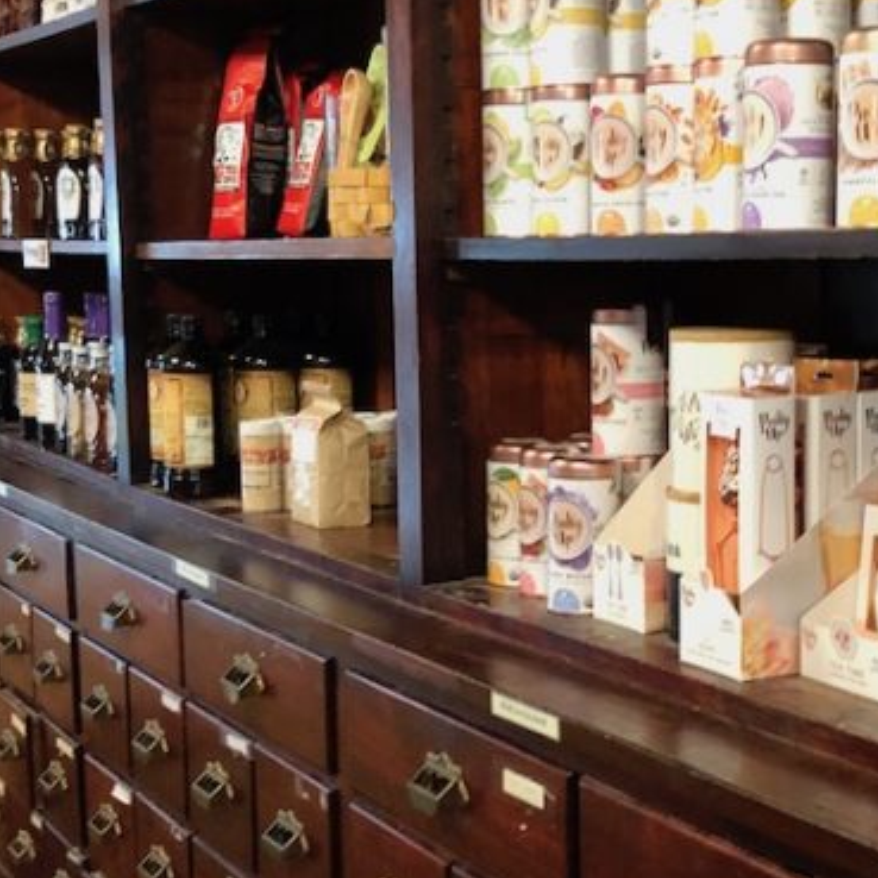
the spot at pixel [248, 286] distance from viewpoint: 10 feet
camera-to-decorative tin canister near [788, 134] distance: 6 feet
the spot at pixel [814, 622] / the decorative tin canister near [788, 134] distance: 1 foot
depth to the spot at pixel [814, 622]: 6 feet
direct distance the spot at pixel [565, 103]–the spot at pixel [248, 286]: 3 feet
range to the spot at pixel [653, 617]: 6 feet
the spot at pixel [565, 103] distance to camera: 7 feet
